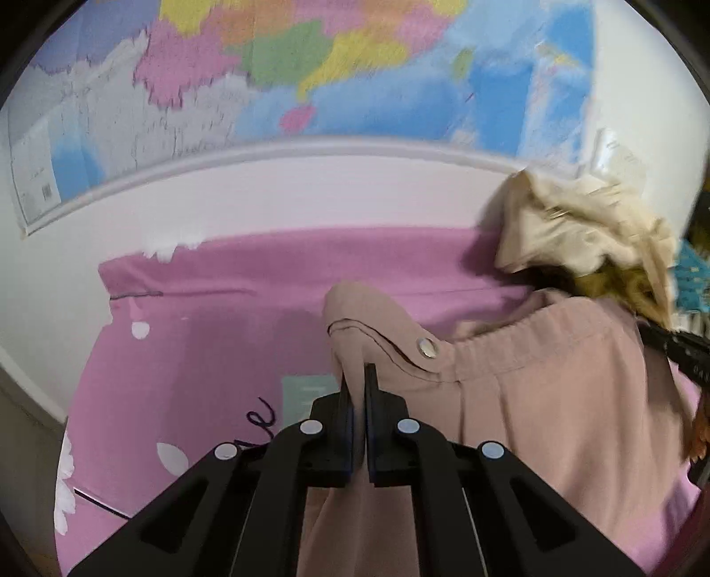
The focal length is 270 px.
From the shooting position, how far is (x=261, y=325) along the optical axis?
268mm

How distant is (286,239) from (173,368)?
0.190m

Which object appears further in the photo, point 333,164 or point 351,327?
point 333,164

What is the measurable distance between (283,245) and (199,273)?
11.6cm

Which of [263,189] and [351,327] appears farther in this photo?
[263,189]

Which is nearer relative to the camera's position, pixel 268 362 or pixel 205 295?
pixel 268 362

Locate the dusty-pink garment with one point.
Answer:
(554, 399)

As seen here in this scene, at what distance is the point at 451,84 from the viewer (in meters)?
0.208

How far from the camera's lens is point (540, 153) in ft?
0.876

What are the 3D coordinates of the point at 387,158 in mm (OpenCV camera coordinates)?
(34, -161, 267)

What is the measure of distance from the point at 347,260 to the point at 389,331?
19.0cm

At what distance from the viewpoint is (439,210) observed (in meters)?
0.321

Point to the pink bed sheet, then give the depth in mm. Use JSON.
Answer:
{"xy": [200, 355], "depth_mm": 231}

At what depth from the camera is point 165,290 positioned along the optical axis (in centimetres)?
30.2

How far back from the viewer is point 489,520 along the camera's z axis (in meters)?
0.046

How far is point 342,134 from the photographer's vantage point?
0.242 meters

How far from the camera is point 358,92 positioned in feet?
0.692

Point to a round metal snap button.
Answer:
(427, 345)

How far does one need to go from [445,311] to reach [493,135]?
226mm

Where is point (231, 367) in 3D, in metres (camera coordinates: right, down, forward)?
(-0.115, 0.057, 0.227)
